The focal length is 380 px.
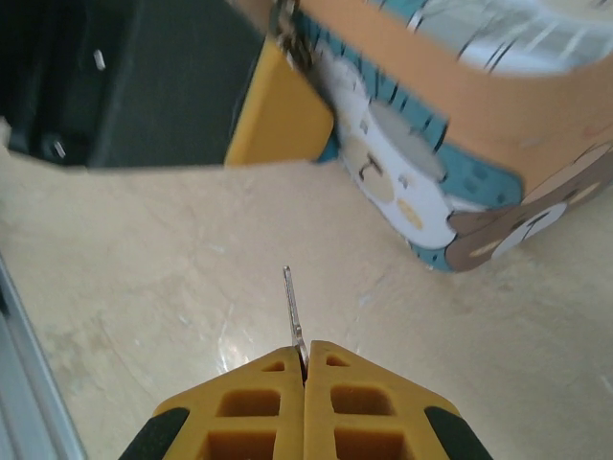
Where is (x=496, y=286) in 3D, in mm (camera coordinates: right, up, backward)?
(84, -25, -164)

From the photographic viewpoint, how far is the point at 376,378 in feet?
0.244

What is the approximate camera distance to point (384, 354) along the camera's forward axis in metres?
0.173

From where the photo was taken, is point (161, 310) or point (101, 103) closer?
point (101, 103)

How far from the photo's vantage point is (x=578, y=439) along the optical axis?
137 millimetres

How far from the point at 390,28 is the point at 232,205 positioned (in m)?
0.173

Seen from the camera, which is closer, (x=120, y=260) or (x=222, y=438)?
(x=222, y=438)

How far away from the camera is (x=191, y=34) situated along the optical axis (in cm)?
9.0

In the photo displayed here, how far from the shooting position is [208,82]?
0.095m

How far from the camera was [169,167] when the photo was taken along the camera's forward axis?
100 mm

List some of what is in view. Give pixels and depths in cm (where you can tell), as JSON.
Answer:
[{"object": "bare table", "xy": [172, 278], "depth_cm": 23.9}, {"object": "key", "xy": [293, 305]}]

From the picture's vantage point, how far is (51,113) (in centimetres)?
9.4

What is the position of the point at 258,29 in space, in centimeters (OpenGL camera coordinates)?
(-1.2, 5.0, -9.5)

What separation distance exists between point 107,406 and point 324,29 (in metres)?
0.241

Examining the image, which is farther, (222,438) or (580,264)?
(580,264)

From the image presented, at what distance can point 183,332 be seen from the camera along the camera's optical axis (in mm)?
223

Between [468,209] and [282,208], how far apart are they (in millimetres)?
141
